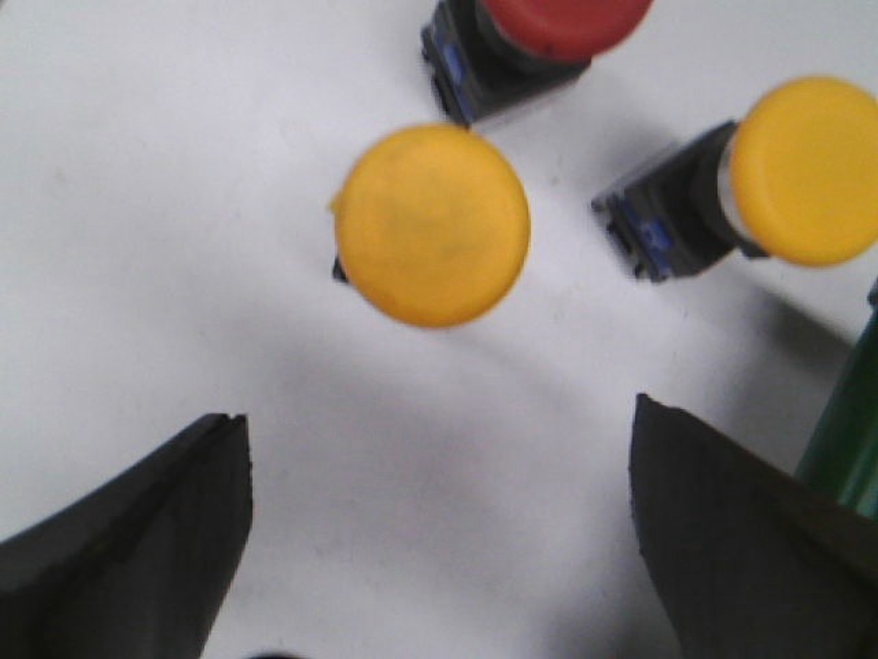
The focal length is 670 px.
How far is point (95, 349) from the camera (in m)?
0.191
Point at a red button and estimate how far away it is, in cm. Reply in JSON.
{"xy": [568, 30], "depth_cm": 13.3}
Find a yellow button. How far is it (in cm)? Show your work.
Pixel: (431, 206)
Endpoints: (363, 156), (503, 296)
Span in the image = sqrt((503 - 363)^2 + (296 - 156)^2) = 198 px
Actual span ≈ 3.8 cm
Depth = focal length * actual span / span in the image = 670 * 3.8 / 198 = 12.9 cm
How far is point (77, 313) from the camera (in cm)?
19.0
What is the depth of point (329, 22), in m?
0.202
